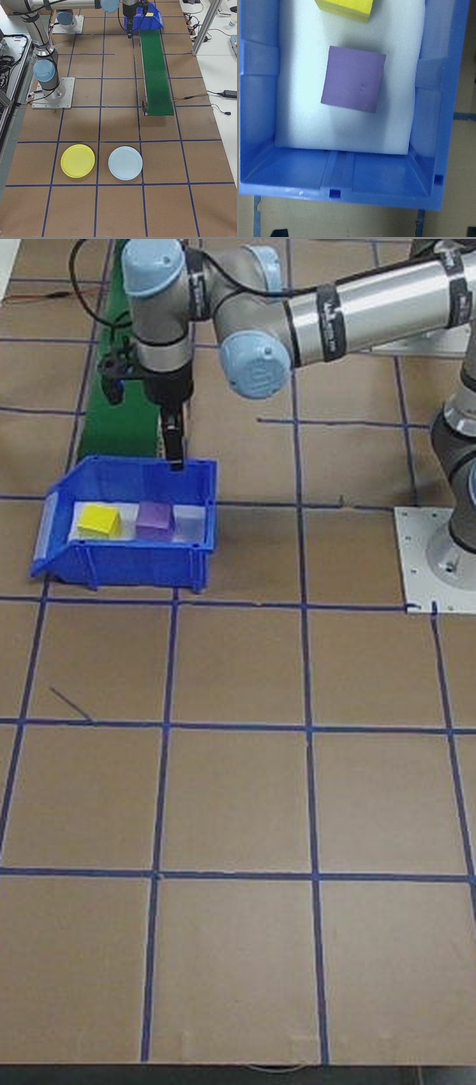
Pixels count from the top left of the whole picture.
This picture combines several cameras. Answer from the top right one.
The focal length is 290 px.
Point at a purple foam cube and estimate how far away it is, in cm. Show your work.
Pixel: (354, 79)
Opposite edges: (348, 108), (357, 50)
Size in pixels = √((357 − 348)² + (108 − 50)²) = 59 px
Actual size ≈ 5.8 cm
Depth = focal length × actual size / size in pixels = 290 × 5.8 / 59 = 28.5 cm
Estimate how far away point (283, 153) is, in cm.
35.6
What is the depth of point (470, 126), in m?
0.390
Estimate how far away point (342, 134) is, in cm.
36.0
